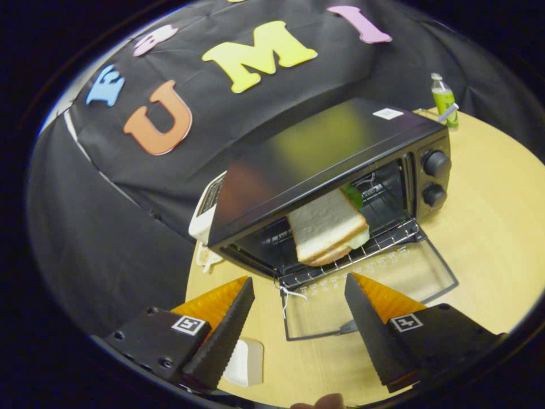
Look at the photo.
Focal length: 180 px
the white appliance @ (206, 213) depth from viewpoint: 33 centimeters.
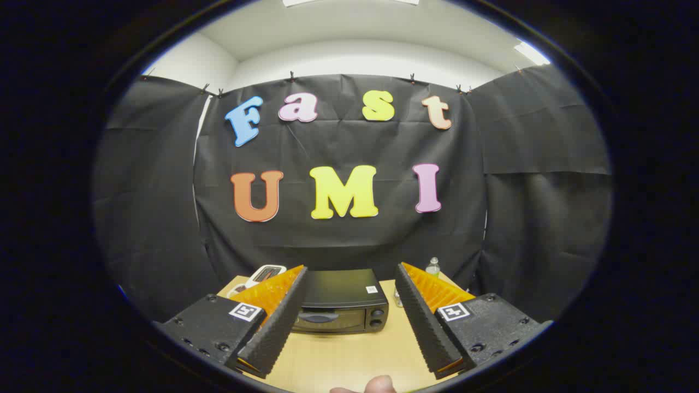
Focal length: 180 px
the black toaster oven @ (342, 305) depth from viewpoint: 38 centimeters.
